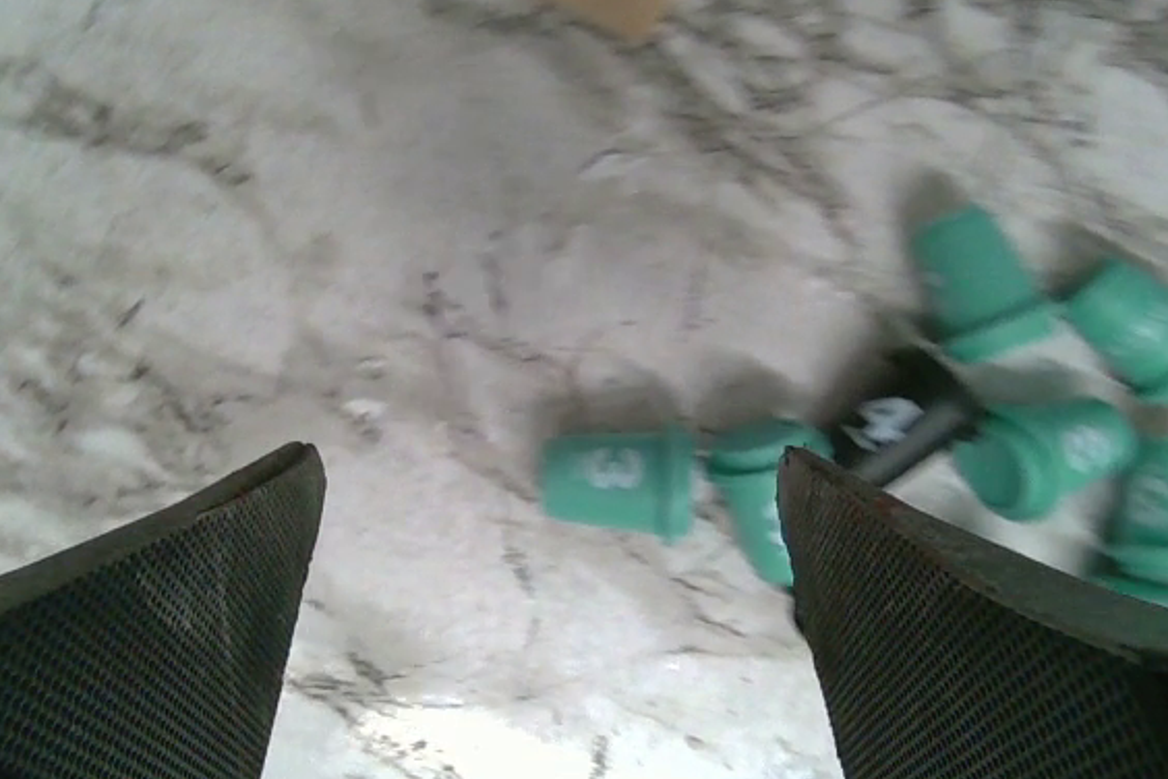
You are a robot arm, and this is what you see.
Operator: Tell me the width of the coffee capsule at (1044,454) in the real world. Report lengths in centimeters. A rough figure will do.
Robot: 3 centimeters
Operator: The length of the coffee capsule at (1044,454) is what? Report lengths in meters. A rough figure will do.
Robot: 0.05 meters
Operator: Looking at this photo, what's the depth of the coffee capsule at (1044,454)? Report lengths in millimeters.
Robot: 230 millimeters
